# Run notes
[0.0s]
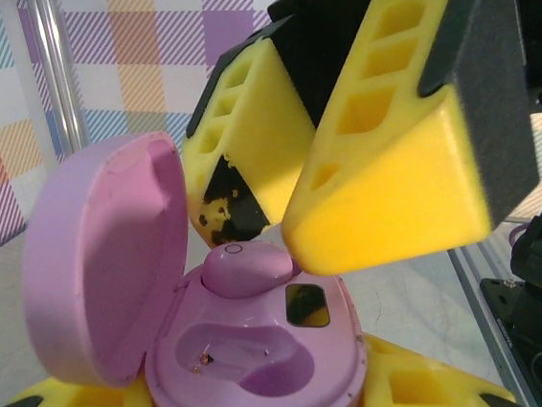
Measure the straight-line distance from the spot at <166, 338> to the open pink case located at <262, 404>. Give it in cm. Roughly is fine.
About 2 cm.

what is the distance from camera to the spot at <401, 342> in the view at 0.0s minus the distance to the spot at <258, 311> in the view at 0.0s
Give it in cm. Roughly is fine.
The spot at <401, 342> in the view at 0.0s is farther by 35 cm.

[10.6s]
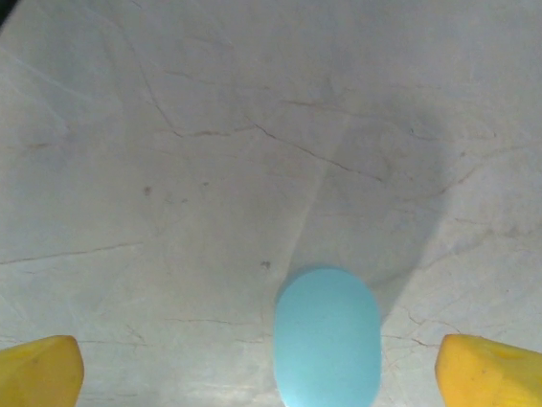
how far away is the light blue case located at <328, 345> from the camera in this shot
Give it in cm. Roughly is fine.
Maybe 14 cm.

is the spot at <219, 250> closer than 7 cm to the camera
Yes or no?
no

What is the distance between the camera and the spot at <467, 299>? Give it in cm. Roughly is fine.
It's roughly 17 cm from the lens.

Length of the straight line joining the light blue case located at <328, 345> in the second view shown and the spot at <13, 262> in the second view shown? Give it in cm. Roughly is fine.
Just about 14 cm.

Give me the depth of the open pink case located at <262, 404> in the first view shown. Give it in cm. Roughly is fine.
The open pink case located at <262, 404> in the first view shown sits about 5 cm away.

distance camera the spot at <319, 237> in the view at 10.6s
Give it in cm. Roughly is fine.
Around 16 cm.

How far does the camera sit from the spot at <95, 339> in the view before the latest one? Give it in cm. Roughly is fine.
Around 5 cm.

